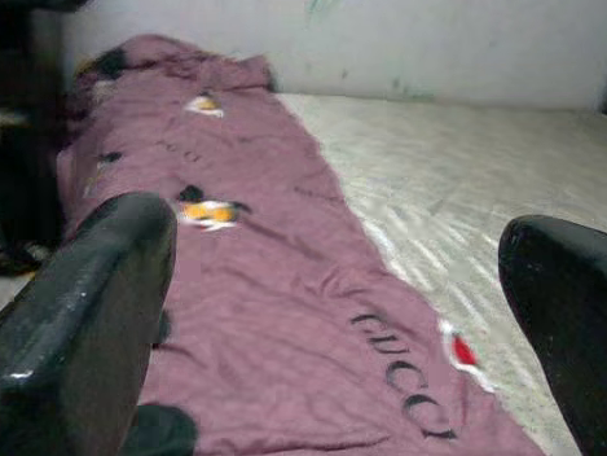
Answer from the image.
Seen from the camera, which is farther off, the blanket at (265, 315) or pixel (232, 198)?
=> Pixel (232, 198).
Estimate depth: pixel (258, 169). Answer in cm.
=> About 100.8 cm.
What's the depth to pixel (211, 328)? Answer in cm.
=> About 62.4 cm.
what depth is pixel (214, 147) at
Answer in cm.
=> About 105.3 cm.
Camera-to-pixel (418, 159) range? Answer in cm.
=> About 123.7 cm.
How far does pixel (409, 165) lie from the point of view of this shot? Answer in cm.
=> About 120.3 cm.
How far away does pixel (313, 122) sit from the point where this was shot? Answer in cm.
=> About 135.5 cm.
